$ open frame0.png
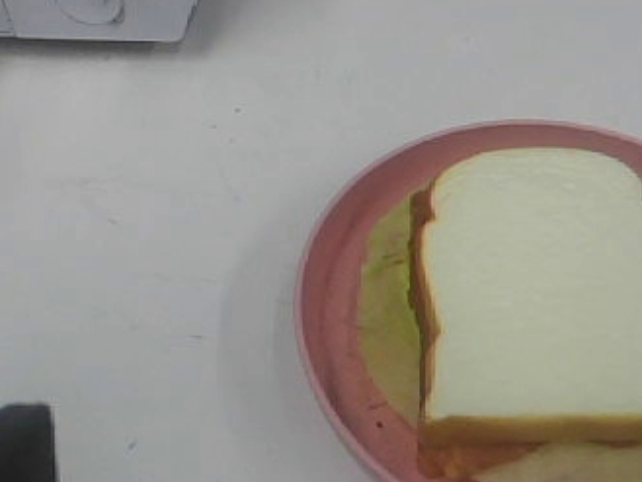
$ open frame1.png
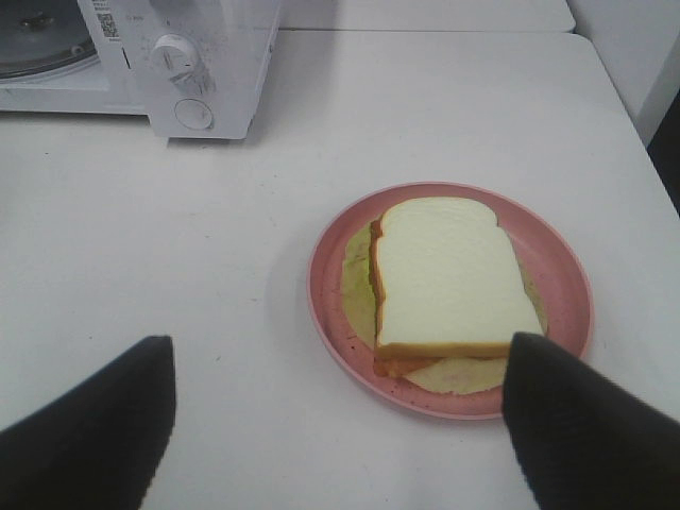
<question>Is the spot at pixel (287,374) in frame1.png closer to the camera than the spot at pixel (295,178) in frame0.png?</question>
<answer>yes</answer>
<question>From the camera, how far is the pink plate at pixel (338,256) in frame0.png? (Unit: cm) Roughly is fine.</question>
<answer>43</answer>
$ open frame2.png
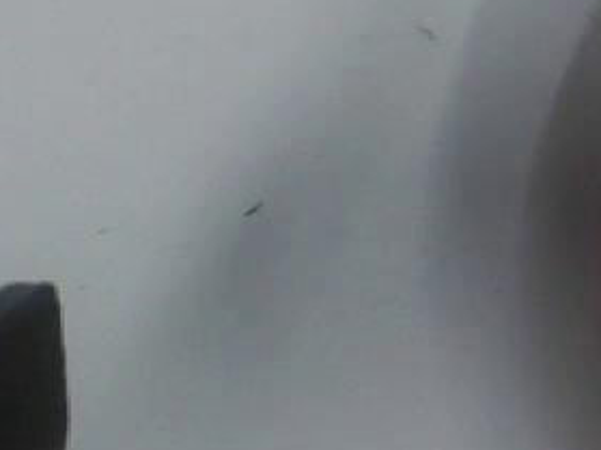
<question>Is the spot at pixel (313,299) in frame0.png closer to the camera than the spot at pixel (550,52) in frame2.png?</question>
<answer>no</answer>
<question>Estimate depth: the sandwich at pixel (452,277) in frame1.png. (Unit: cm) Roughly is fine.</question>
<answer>37</answer>
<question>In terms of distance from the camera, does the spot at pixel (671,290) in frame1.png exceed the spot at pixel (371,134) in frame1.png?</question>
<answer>no</answer>
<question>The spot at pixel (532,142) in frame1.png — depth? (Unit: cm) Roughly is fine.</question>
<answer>55</answer>
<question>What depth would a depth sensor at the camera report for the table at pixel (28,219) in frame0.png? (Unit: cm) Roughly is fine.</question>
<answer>47</answer>
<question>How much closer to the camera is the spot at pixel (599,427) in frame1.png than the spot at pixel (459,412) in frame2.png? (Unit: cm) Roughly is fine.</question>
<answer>16</answer>
